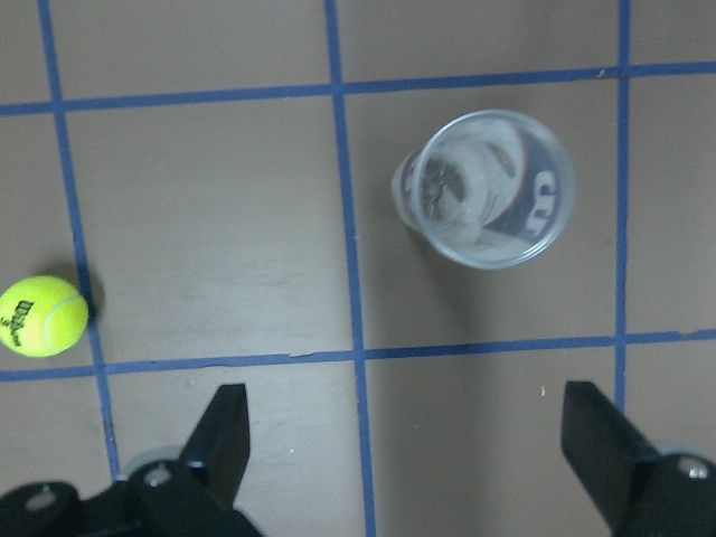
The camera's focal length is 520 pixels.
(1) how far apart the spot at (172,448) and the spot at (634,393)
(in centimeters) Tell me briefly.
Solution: Around 43.5cm.
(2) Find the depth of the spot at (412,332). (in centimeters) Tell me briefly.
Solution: About 47.8cm.
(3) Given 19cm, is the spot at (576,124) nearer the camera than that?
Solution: No.
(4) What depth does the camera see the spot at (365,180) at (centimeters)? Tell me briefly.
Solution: Somewhere near 45.5cm.
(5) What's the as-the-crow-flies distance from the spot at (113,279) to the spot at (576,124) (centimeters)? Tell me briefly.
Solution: Looks like 42.8cm.
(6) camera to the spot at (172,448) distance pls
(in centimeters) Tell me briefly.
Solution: About 48.6cm.
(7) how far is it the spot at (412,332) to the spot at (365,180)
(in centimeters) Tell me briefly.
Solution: Estimated: 14.4cm.
